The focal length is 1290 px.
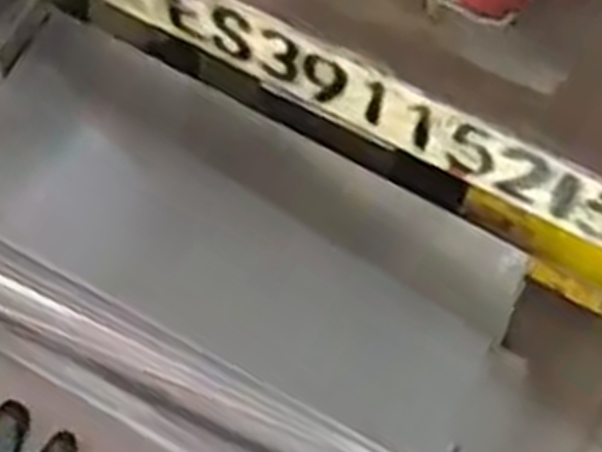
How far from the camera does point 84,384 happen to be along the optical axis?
630 millimetres

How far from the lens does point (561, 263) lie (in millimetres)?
650

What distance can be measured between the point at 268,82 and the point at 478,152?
0.109 m

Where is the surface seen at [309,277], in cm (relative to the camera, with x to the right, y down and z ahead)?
(0.4, 2.4, 61.5)

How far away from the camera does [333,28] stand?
1.971 feet

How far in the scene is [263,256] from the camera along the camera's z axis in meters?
0.615

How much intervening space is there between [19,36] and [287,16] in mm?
130

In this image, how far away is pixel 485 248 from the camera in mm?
616

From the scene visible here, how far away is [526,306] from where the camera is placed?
0.681 metres

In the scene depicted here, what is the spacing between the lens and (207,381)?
61.1 centimetres

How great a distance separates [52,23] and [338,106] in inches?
5.75

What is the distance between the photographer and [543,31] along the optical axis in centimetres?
59.7

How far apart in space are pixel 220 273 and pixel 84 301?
66mm

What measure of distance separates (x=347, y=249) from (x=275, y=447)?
0.099 metres

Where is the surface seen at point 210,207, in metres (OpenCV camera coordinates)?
(-0.043, -0.009, 0.615)

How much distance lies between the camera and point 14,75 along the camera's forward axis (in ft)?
2.020

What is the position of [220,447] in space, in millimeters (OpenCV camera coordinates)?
(-39, 106, 622)

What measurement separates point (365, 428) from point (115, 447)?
0.127 meters
